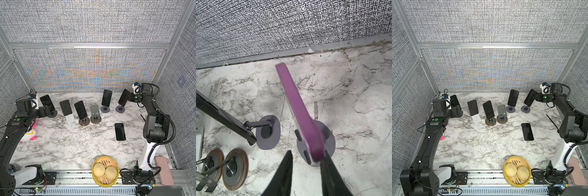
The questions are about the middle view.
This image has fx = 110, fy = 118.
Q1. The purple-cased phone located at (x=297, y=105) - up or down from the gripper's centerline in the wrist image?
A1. Up

